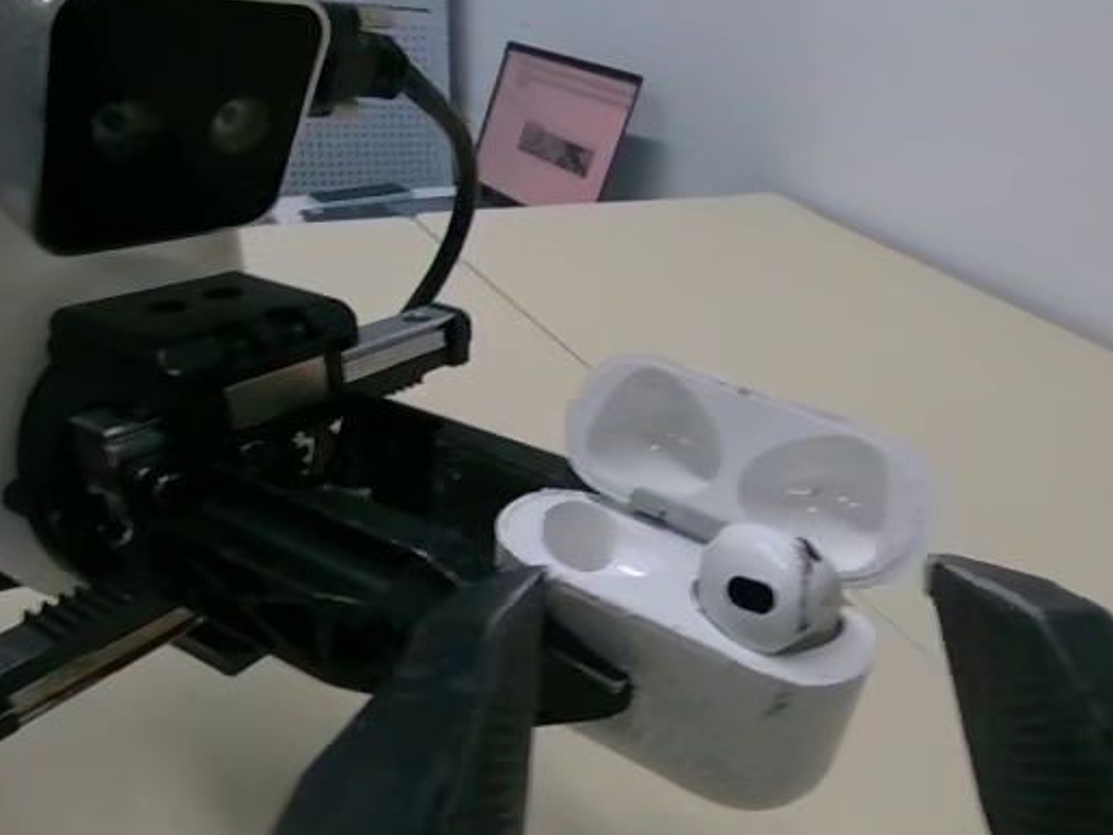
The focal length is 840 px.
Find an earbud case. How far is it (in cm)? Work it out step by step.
Location: (684, 454)
Edge pixels: (618, 750), (769, 399)
Apparent span = √((769 - 618)² + (750 - 399)²) = 382 px
Actual span ≈ 5.0 cm
Depth = focal length × actual span / apparent span = 840 × 5.0 / 382 = 11.0 cm
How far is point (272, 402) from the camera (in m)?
0.135
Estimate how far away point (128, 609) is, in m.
0.124
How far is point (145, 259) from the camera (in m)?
0.136
